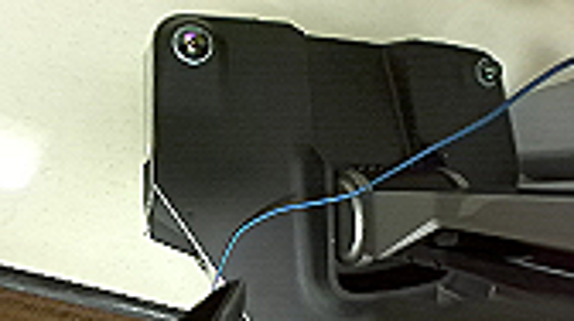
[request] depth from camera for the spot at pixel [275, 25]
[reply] approx. 47.2 centimeters
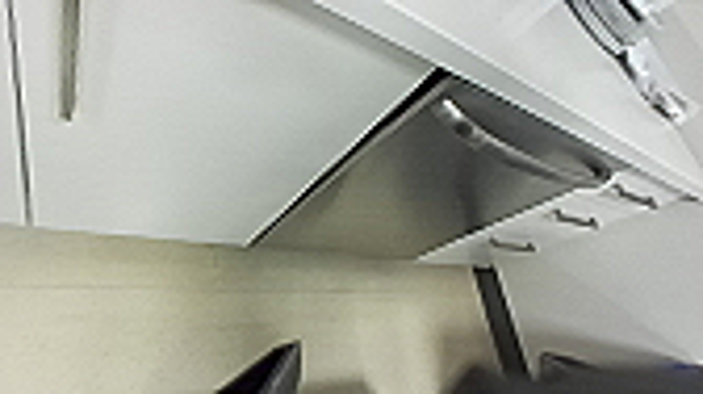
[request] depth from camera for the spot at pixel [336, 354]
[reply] approx. 116.4 centimeters
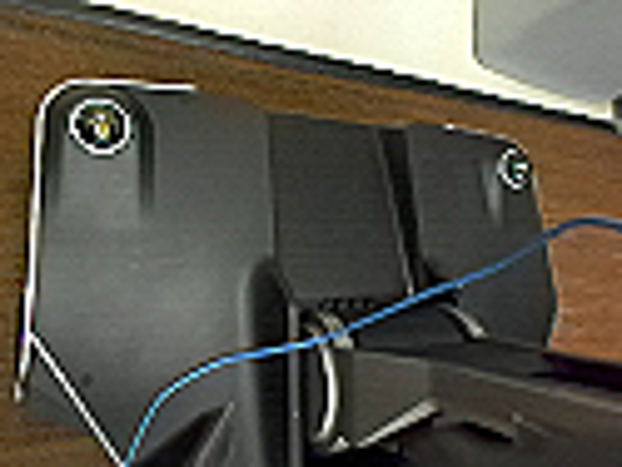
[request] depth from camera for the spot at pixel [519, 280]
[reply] approx. 63.1 centimeters
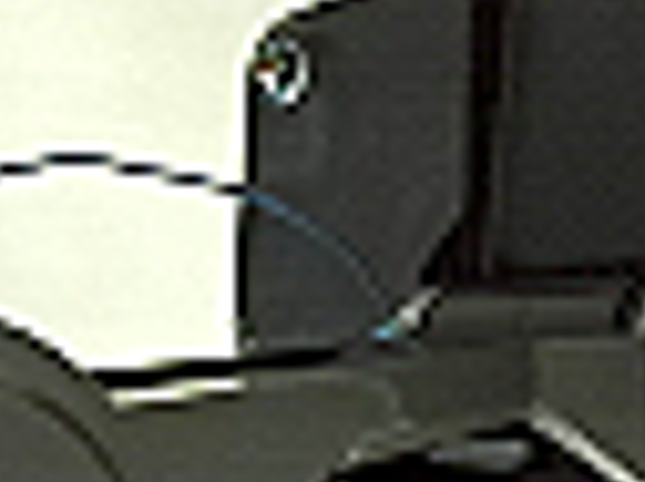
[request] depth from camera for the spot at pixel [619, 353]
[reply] approx. 39.0 centimeters
